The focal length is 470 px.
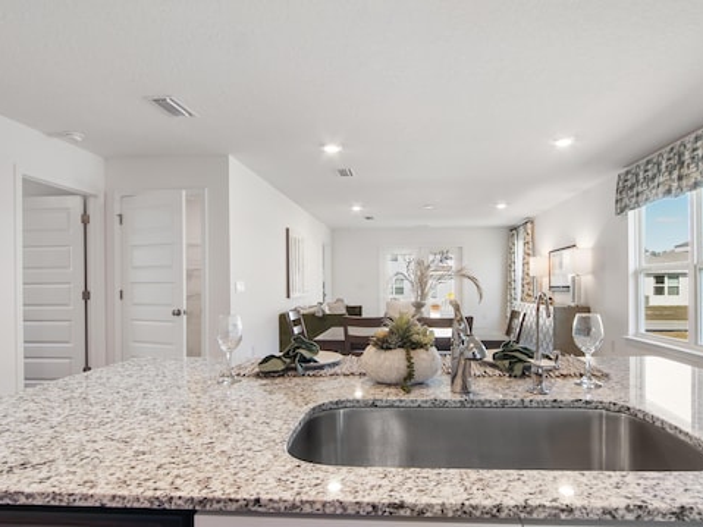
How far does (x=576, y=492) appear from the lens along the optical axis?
702 millimetres

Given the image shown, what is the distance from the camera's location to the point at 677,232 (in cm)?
390

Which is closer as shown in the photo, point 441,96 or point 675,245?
point 441,96

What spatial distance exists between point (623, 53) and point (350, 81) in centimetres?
131

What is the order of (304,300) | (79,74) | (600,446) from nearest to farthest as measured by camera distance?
(600,446) < (79,74) < (304,300)

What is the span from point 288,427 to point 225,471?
24 cm

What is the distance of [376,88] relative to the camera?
258cm

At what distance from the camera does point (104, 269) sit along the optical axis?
13.9ft

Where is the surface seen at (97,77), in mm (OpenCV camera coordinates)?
(-1312, -966, 2510)

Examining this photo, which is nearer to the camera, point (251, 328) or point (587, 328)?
point (587, 328)

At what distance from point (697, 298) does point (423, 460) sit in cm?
341

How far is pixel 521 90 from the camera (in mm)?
2567

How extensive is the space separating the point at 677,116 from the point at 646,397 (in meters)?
2.55

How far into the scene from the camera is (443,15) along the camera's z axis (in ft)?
6.07

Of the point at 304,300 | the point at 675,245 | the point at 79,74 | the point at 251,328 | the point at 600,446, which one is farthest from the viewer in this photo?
the point at 304,300

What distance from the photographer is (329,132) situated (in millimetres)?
3390

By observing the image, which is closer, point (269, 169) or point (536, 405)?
point (536, 405)

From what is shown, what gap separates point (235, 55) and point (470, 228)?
26.2 feet

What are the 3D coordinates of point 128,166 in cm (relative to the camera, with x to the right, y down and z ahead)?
(-195, -85, 423)

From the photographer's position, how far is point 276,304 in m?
5.74

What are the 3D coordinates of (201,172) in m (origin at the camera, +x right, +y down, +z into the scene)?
(-1.29, -0.79, 4.16)

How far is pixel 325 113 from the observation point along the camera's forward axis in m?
3.00

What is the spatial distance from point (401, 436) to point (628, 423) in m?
0.57
